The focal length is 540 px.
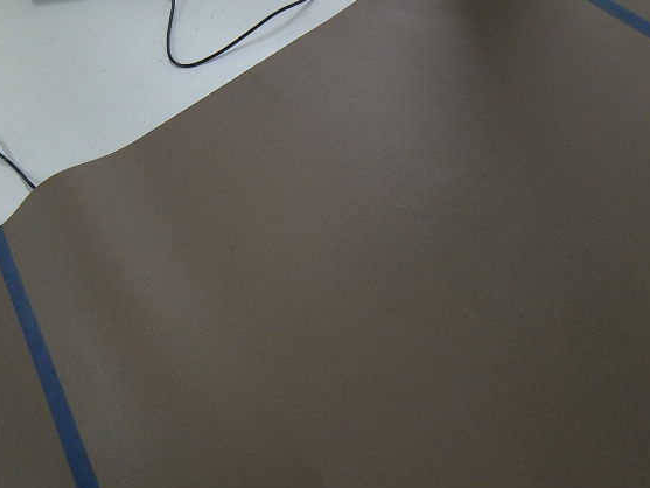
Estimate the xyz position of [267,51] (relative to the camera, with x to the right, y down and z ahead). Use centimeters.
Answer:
(-5.7, -19.1, 54.1)

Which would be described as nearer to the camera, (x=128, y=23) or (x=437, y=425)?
(x=437, y=425)

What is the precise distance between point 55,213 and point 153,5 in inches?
14.37

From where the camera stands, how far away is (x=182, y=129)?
363 mm

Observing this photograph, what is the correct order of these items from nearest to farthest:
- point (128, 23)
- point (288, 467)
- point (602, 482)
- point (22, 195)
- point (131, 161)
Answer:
point (602, 482) → point (288, 467) → point (131, 161) → point (22, 195) → point (128, 23)

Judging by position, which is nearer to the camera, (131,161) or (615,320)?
(615,320)

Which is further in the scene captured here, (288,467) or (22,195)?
(22,195)

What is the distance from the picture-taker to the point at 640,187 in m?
0.28

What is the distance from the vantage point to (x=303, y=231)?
306 millimetres

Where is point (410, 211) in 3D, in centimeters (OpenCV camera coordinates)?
(4.7, -1.8, 29.9)

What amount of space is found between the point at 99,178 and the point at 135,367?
0.448 ft

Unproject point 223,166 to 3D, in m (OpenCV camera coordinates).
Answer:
(-0.064, -0.049, 0.340)

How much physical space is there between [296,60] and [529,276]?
213 millimetres

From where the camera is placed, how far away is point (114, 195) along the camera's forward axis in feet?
1.13

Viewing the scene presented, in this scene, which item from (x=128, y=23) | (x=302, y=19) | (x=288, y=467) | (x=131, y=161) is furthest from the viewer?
(x=128, y=23)

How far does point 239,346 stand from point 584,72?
25.3cm

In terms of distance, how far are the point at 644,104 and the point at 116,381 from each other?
0.33m

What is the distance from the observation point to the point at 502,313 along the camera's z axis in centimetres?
26.2

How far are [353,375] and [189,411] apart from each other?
8.3 centimetres

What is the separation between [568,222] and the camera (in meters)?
0.28

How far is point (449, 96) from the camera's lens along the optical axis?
33.2 centimetres

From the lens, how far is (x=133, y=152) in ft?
1.19

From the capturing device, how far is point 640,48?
0.32 m
